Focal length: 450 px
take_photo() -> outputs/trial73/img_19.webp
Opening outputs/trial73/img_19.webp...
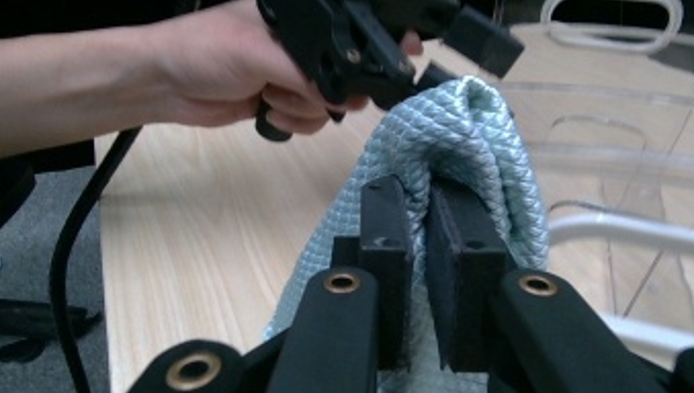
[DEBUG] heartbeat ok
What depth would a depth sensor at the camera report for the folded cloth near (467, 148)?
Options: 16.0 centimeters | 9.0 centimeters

9.0 centimeters

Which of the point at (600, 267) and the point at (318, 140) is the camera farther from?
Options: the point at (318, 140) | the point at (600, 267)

the point at (318, 140)

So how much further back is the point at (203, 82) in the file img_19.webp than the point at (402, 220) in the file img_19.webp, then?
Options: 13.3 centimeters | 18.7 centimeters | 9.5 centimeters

13.3 centimeters

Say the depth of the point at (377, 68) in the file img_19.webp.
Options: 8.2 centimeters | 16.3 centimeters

16.3 centimeters

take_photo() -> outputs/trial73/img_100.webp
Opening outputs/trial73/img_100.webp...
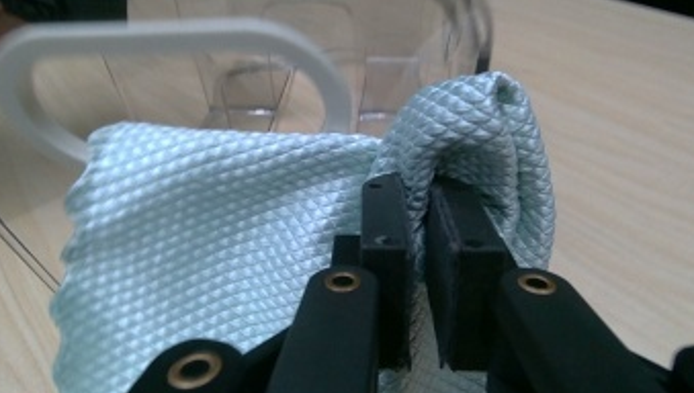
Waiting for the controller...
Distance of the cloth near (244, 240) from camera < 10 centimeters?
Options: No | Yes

No

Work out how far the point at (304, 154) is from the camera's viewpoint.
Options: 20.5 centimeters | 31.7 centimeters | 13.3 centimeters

13.3 centimeters

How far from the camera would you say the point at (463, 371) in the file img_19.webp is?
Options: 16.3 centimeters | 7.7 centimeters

7.7 centimeters

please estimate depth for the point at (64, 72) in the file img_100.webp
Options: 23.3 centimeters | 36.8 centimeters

36.8 centimeters

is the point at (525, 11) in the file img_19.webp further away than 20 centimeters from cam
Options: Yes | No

Yes

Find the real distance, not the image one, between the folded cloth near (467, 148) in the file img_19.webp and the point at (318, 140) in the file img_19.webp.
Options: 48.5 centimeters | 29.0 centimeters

29.0 centimeters

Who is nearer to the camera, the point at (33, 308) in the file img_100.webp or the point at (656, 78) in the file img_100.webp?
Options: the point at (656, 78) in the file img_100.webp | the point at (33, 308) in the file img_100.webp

the point at (33, 308) in the file img_100.webp

